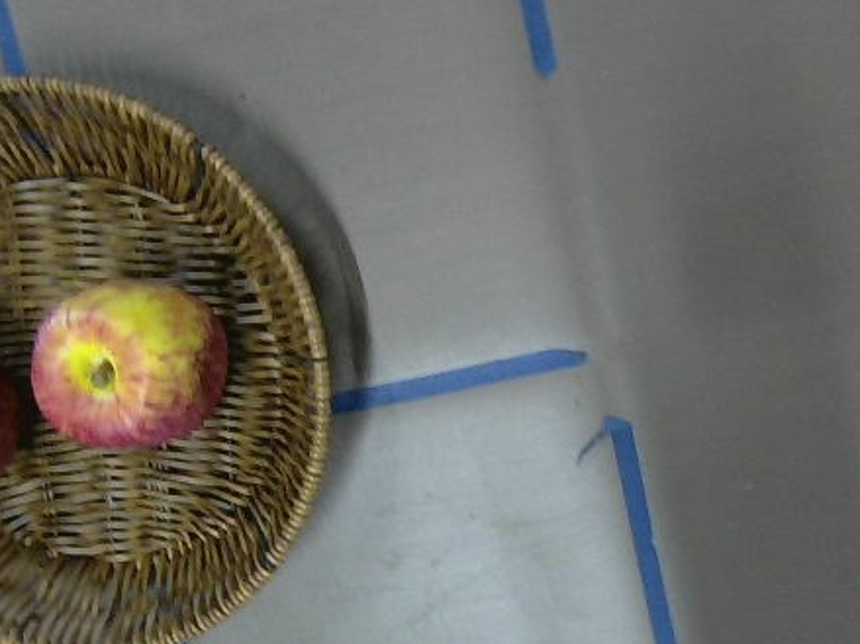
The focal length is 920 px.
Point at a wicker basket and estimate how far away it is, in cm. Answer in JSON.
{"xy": [55, 188], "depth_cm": 41.2}
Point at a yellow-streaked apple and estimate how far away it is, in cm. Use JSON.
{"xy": [130, 357], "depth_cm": 37.1}
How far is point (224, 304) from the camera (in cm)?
41.6
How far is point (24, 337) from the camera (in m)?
0.42
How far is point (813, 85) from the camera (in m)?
0.38
